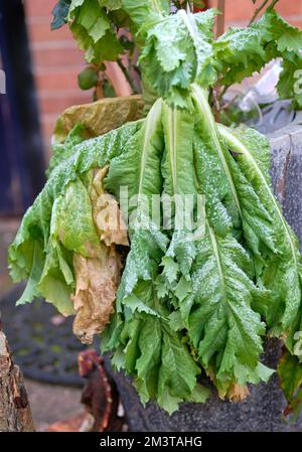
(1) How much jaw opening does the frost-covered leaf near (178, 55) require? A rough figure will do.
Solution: Somewhere near 78 millimeters.
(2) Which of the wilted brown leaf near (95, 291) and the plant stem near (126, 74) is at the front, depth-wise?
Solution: The wilted brown leaf is nearer.
